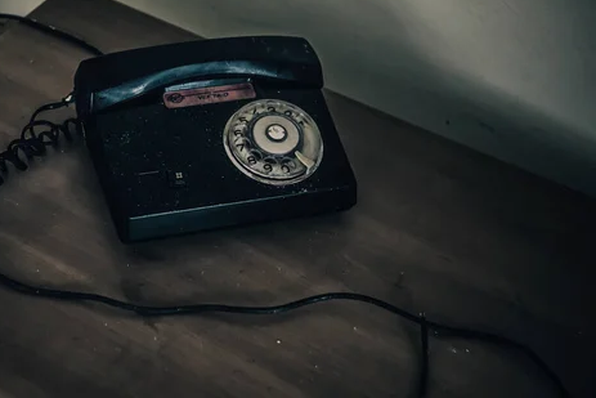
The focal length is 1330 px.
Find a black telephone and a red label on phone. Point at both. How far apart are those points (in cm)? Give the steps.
Black telephone: pixel (211, 134), depth ~ 116.4 cm
Red label on phone: pixel (207, 95), depth ~ 119.1 cm
Gap across the image ~ 3.5 cm
Depth gap = 119.1 - 116.4 = 2.7 cm
Straight-line distance = sqrt(gap across the image**2 + depth gap**2) = sqrt(3.5**2 + 2.7**2) = 4.4 cm
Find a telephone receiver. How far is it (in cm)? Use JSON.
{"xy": [193, 65], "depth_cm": 117.2}
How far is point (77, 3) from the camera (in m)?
1.390
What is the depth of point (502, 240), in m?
1.193
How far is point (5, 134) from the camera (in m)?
1.215
